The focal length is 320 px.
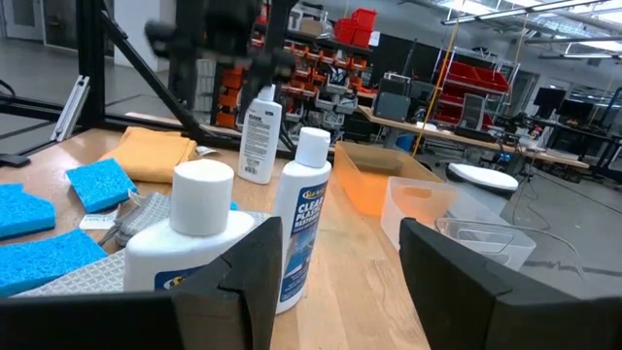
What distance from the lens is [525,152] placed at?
7.790ft

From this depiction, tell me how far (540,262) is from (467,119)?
1.783 meters

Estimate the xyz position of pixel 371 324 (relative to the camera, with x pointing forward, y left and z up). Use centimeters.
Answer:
(31.7, -5.8, -14.8)

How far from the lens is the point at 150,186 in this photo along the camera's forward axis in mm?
486

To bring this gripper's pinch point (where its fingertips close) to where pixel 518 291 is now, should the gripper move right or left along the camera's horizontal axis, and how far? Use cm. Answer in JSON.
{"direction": "right", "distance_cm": 2.8}

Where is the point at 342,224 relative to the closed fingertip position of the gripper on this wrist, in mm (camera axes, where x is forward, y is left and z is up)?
(396, -36, -55)

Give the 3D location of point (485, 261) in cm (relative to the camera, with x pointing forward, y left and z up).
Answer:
(7.3, -4.0, -1.9)

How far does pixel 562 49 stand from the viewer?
4.439 metres

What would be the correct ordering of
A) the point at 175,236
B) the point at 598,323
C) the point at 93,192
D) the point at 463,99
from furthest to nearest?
1. the point at 463,99
2. the point at 93,192
3. the point at 175,236
4. the point at 598,323

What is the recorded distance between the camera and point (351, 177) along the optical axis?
1.985 ft

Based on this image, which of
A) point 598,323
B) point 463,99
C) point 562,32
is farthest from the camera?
point 562,32

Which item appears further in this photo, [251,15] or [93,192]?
[93,192]

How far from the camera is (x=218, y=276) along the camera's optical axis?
0.064 meters

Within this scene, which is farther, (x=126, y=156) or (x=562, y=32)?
(x=562, y=32)

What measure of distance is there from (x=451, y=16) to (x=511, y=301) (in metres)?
5.288

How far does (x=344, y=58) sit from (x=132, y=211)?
7.122ft

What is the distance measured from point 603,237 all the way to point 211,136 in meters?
4.183

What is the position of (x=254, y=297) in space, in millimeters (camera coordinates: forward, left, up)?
(68, 13, -26)

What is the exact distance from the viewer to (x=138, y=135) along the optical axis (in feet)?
1.964

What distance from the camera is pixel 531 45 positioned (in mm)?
4515

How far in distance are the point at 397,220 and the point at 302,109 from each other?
206.3 centimetres

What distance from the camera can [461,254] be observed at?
0.250 ft

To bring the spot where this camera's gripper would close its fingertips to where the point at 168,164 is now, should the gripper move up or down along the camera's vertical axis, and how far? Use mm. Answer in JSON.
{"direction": "up", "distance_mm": 40}

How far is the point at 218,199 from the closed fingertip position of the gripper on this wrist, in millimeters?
63

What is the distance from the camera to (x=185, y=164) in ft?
0.470

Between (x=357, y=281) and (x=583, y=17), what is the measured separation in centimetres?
578.9

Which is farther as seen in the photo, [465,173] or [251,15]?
[465,173]
